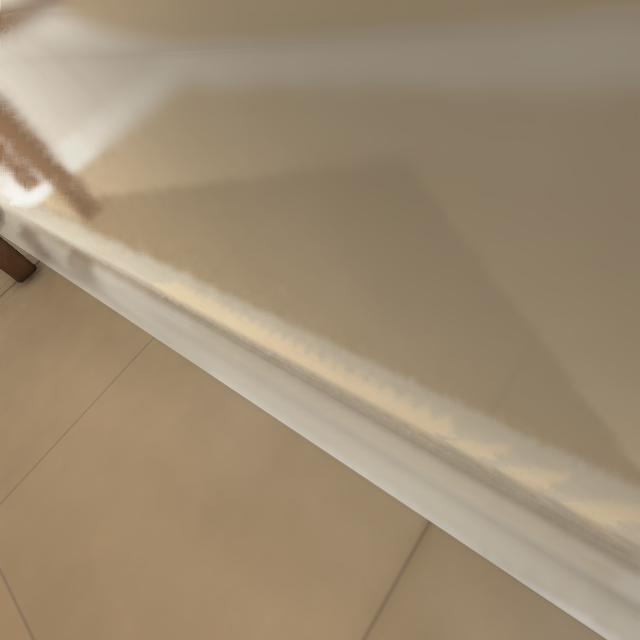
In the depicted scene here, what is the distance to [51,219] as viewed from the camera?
2.684 ft

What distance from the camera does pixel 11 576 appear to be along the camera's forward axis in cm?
53.8

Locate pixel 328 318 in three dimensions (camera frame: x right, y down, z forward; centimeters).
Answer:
(0.6, -0.1, 33.4)

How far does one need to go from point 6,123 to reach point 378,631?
2.015ft

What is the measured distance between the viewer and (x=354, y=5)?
121 mm

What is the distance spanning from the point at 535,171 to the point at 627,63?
3.6cm

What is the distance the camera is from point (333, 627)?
0.393 meters

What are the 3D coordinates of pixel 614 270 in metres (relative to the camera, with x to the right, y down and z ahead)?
(0.094, -0.016, 0.141)

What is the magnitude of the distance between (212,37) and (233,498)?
45.7 centimetres

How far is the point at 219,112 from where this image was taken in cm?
20.7

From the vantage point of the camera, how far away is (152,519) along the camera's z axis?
0.518m

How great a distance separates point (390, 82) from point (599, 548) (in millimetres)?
375

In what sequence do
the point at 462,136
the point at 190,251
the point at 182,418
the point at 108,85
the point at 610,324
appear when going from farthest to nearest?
1. the point at 182,418
2. the point at 190,251
3. the point at 108,85
4. the point at 610,324
5. the point at 462,136

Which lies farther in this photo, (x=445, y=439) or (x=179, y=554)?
(x=179, y=554)

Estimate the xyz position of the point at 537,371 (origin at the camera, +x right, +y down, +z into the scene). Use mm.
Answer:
(106, 25, 215)

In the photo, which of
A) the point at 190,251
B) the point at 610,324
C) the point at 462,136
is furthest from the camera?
the point at 190,251

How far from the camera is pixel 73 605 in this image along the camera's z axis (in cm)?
48.9

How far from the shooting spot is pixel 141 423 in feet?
2.007

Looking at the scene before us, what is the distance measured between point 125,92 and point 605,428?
31.0 centimetres

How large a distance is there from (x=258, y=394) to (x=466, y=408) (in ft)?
1.048

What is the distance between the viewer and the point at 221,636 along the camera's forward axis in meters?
0.420

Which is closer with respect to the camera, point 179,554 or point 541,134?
point 541,134

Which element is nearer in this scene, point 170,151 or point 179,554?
point 170,151
